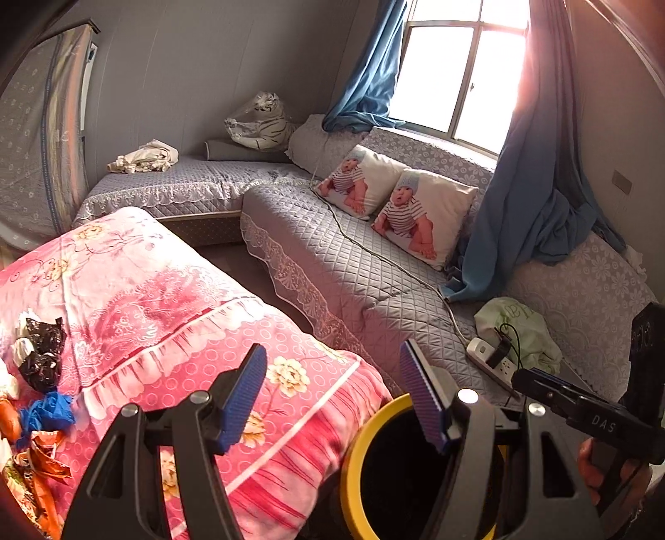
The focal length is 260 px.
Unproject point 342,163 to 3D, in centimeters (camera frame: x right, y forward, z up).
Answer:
(5.1, 131.7, 66.0)

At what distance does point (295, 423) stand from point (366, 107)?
1.99m

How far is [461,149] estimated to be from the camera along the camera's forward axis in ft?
3.79

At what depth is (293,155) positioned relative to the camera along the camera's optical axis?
1928 millimetres

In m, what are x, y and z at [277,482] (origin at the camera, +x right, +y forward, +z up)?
(-0.050, 0.173, -0.178)

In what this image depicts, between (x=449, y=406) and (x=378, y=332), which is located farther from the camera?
(x=378, y=332)

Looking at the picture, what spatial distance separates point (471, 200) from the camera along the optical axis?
89.0 centimetres

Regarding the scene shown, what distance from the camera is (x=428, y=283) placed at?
0.81 metres

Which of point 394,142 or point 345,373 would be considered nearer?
point 345,373

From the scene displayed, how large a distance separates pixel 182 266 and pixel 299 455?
335 mm

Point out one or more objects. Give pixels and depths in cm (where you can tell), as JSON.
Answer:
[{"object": "blue bag", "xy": [46, 416]}, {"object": "pink bed", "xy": [175, 316], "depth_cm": 29.2}, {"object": "grey quilted sofa", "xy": [353, 274], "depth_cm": 73.5}, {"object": "blue curtain", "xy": [528, 216], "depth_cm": 74.9}]

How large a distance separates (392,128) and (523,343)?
1.47 m

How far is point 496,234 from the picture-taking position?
0.83 m

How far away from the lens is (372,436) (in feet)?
0.86

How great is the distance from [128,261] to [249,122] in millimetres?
1831

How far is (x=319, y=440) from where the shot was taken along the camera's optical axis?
0.733 ft

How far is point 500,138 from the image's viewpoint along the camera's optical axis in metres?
1.17

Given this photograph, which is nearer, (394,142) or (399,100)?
(394,142)
